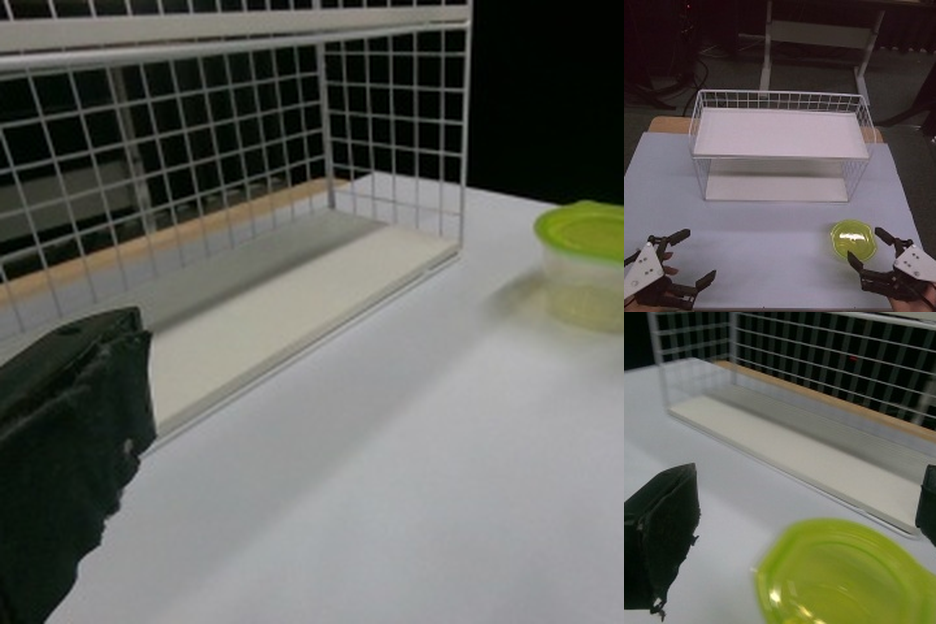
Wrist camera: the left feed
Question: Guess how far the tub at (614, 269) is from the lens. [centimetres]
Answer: 32.4 centimetres, roughly.

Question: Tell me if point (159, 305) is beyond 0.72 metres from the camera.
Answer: no

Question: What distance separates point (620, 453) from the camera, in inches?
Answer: Roughly 10.6 inches from the viewpoint.

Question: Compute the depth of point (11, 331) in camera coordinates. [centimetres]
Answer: I'd say 42.4 centimetres.

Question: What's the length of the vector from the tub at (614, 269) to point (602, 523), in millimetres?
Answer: Roughly 159 millimetres.

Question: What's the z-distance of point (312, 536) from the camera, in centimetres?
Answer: The depth is 24.8 centimetres.

